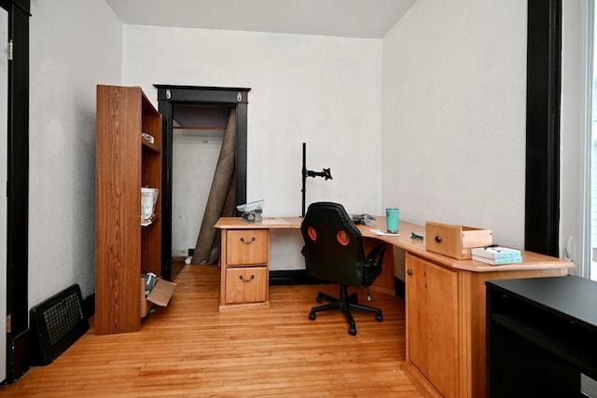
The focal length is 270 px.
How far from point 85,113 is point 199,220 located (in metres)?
2.21

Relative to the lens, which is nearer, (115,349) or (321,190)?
(115,349)

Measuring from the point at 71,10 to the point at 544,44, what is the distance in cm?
295

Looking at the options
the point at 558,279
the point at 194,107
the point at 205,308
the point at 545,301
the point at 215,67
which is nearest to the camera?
the point at 545,301

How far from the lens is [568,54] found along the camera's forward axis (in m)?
1.27

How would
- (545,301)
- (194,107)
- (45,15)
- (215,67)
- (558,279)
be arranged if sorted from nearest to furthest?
(545,301)
(558,279)
(45,15)
(215,67)
(194,107)

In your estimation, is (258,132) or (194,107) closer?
(258,132)

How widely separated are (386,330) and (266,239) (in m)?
1.16

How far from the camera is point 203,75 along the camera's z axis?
2.84m

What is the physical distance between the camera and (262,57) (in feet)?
9.51

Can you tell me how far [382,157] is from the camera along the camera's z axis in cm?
303

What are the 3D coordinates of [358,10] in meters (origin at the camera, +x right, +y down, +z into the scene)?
(0.57, -1.79, 2.55)

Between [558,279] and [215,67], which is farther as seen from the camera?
[215,67]

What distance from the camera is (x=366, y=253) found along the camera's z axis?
2.72 metres

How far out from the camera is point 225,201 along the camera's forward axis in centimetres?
368

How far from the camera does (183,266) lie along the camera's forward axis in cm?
358

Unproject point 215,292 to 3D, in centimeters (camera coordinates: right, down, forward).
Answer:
(-82, 93, 268)

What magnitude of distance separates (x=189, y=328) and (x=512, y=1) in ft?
9.55

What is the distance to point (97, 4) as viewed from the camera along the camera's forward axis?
2.27 m

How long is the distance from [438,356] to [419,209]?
4.49 ft

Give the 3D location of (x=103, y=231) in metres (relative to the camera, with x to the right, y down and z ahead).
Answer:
(-1.35, 0.23, 1.86)

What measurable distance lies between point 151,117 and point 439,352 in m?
2.97

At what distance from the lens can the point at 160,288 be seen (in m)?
2.26
